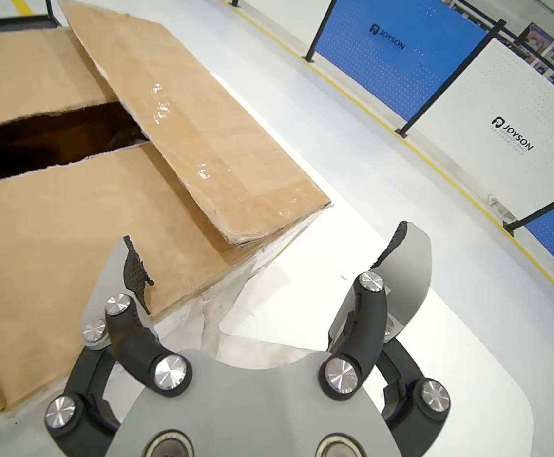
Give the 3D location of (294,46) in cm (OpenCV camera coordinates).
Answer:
(18.9, -219.8, 266.1)

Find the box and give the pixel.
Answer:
[63, 207]

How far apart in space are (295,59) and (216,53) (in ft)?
3.101

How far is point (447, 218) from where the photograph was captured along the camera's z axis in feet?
6.204

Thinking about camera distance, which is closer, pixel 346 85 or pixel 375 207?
pixel 375 207

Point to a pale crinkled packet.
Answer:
(211, 326)

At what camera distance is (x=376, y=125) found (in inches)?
89.82

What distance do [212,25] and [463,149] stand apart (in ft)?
9.285

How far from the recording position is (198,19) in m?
2.191

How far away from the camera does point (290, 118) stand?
1818 mm

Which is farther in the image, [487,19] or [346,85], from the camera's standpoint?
[346,85]

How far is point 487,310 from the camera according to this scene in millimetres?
1533

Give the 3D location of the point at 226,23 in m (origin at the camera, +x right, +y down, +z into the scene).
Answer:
(-0.576, -2.287, 2.380)

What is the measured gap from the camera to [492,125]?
6.430 feet

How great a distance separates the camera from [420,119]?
89.96 inches

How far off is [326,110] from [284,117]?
52.5 cm

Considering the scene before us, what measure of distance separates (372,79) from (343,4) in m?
0.805

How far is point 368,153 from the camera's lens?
1.948m
